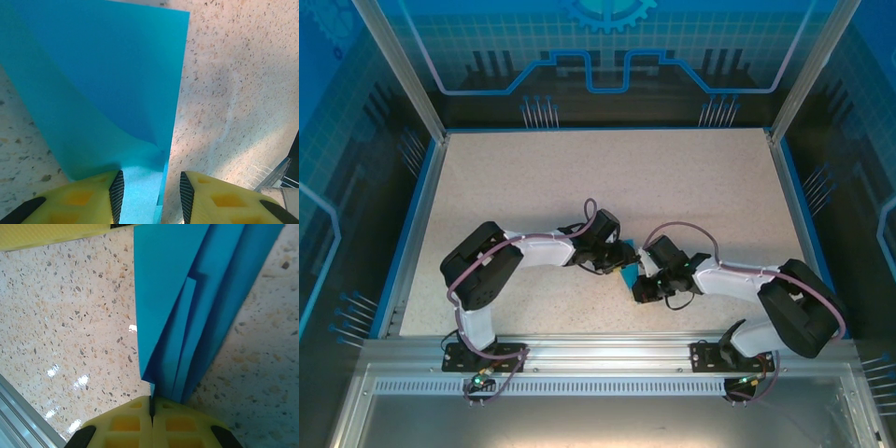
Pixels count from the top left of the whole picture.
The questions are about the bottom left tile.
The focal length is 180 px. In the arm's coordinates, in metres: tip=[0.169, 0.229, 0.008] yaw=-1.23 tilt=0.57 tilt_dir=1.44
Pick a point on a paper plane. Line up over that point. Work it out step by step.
Paper plane: at (187, 294)
Where the gripper would land: (156, 402)
Error right in the image: about 0.016 m
Error up in the image: about 0.055 m
Image right, in the arm's axes = (cos(yaw), sin(yaw)) = (cos(-1.23), sin(-1.23)) = (0.334, -0.942)
Image up, in the arm's axes = (-sin(yaw), cos(yaw)) = (0.942, 0.334)
Move = error right * image right + error up * image up = 0.016 * (0.334, -0.942) + 0.055 * (0.942, 0.334) = (0.057, 0.003) m
Goal = tip + move = (0.169, 0.229) + (0.057, 0.003) = (0.226, 0.232) m
Length of the move = sqrt(0.057^2 + 0.003^2) = 0.057 m
Lined up before the move (within 0.02 m)? 0.057 >= 0.02, so no
